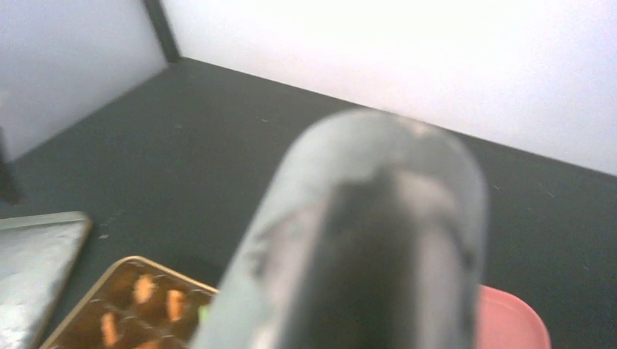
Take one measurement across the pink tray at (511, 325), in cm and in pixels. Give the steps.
Physical span: about 5.4 cm
Opposite edges: (478, 317), (539, 317)
Apparent span = 539 - 478 = 61 px
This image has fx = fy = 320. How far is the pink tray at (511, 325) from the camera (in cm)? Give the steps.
Distance = focal length * physical span / apparent span = 320 * 5.4 / 61 = 28.3 cm
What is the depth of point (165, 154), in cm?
50.3
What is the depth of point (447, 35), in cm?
42.8
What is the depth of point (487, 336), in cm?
29.0
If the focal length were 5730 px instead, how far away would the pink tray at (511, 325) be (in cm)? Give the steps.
Distance = focal length * physical span / apparent span = 5730 * 5.4 / 61 = 507.2 cm
